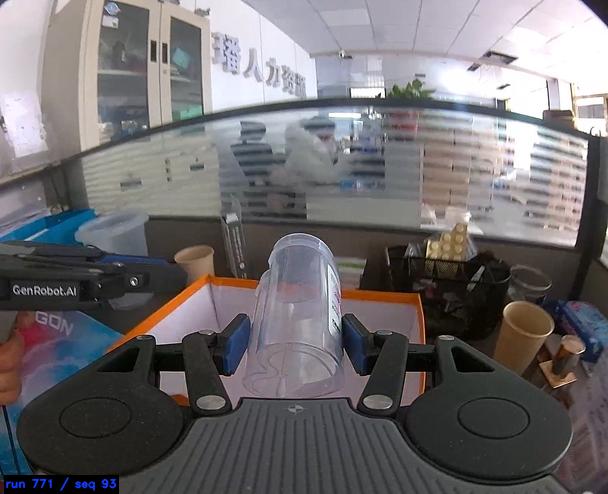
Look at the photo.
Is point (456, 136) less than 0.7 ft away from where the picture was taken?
No.

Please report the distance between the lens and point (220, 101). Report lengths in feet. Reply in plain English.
Looking through the camera, point (220, 101) is about 6.8 ft away.

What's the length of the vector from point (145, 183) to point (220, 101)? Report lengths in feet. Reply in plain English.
Point (220, 101) lies at a distance from point (145, 183) of about 6.0 ft.

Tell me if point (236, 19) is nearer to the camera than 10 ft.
Yes.

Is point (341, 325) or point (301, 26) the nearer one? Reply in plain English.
Comparing how far point (341, 325) and point (301, 26) are from the camera, the nearer is point (341, 325).

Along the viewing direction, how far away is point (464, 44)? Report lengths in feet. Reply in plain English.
In camera coordinates, point (464, 44) has a depth of 8.8 ft.

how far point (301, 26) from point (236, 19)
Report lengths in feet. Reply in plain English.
The estimated distance from point (236, 19) to point (301, 26) is 4.2 ft.

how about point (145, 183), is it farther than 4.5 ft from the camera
No.

